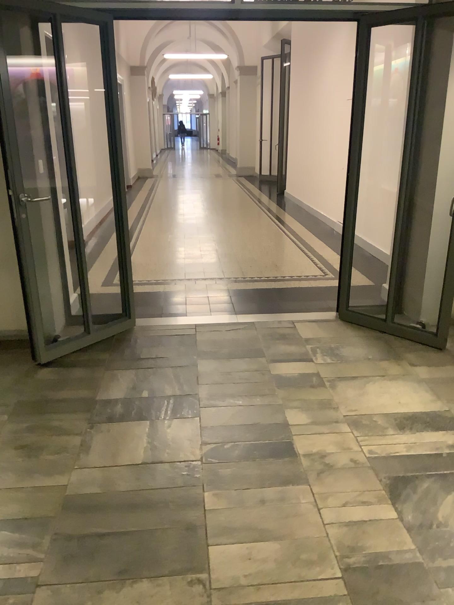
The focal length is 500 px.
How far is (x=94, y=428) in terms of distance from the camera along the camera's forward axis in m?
2.57

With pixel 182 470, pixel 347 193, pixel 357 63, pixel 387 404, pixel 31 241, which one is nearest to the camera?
pixel 182 470

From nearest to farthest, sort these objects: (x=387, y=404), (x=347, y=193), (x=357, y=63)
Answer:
(x=387, y=404) < (x=357, y=63) < (x=347, y=193)

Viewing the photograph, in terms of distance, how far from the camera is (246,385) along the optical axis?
2.97 m

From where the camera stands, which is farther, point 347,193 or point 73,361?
point 347,193

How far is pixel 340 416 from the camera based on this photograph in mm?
2660

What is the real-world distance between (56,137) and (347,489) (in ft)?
9.57

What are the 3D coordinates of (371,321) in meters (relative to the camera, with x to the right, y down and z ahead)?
(1.08, 0.19, 3.75)

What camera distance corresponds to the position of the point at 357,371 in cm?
314

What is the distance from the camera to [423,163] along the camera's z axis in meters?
3.61

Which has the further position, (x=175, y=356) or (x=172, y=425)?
(x=175, y=356)

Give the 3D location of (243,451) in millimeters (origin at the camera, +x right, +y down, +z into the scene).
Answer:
(83, 739, 2389)

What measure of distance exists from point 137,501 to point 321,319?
227cm

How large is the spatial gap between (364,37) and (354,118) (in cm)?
50

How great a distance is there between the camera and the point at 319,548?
183cm

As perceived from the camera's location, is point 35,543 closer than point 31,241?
Yes

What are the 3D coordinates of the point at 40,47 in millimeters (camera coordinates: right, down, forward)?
(-1183, -1584, 3203)

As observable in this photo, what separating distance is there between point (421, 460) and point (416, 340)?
4.66 feet

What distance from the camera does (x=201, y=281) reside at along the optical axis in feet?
15.9

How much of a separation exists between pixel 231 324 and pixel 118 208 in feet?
3.93

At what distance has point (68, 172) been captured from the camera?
3641 mm

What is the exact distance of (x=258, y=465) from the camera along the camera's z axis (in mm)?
2287

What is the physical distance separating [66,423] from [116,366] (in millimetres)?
635
